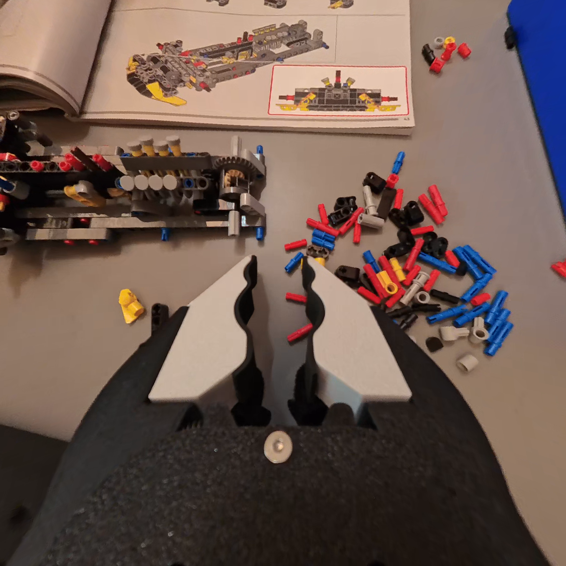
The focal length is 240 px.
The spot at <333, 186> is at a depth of 174 millimetres.
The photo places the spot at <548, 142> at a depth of 168 millimetres.
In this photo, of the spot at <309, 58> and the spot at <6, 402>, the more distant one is the spot at <309, 58>.
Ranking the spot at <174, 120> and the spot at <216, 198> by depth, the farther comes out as the spot at <174, 120>.
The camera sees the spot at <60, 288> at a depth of 166 millimetres.
